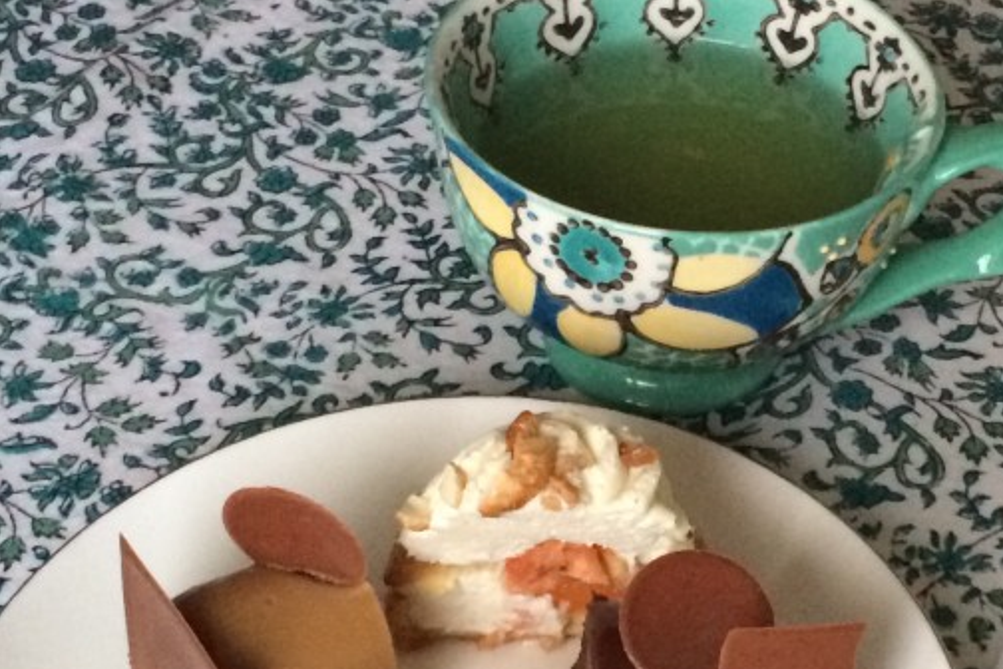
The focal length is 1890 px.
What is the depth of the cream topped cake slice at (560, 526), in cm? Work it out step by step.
Edges: (393, 543), (694, 541)
Real size ≈ 9.3 cm
Apparent size = √((694 − 393)² + (543 − 541)²) = 301 px
Distance = focal length × real size / apparent size = 1890 × 9.3 / 301 = 58.4 cm
